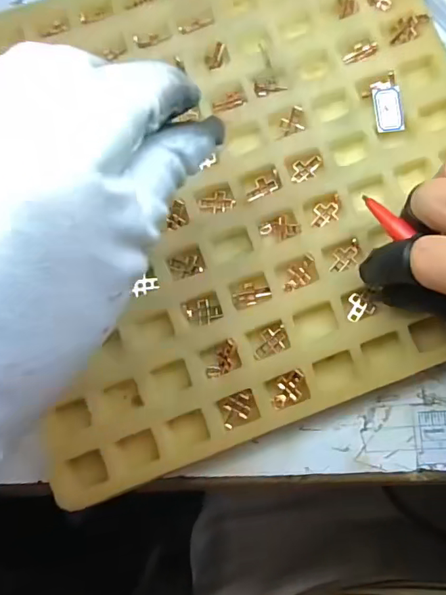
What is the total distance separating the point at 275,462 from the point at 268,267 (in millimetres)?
97

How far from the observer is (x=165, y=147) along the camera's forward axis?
0.527ft

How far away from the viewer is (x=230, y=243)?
0.862 ft

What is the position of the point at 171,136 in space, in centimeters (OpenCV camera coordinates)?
(-1.4, -5.1, 16.2)

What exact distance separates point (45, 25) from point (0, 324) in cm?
23.0

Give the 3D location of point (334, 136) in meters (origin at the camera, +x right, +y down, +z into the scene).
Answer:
(0.060, -0.083, 0.250)

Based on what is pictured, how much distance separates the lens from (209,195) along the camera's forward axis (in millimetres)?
264

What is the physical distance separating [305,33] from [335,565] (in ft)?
1.304

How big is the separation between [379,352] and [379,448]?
47 mm

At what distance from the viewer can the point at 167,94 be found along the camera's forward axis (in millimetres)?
156

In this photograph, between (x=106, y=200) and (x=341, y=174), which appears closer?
(x=106, y=200)

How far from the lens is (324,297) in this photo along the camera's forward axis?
0.780 feet

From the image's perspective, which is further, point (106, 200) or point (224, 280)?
point (224, 280)

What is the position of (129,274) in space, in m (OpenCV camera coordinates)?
(-0.025, -0.006, 0.152)

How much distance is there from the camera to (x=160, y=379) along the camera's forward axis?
0.834 ft

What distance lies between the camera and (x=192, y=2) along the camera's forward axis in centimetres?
28.1

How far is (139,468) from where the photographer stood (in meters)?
0.248

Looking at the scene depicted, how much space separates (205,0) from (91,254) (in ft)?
0.697

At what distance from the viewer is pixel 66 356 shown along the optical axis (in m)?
0.140

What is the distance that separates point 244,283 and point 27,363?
0.457 ft
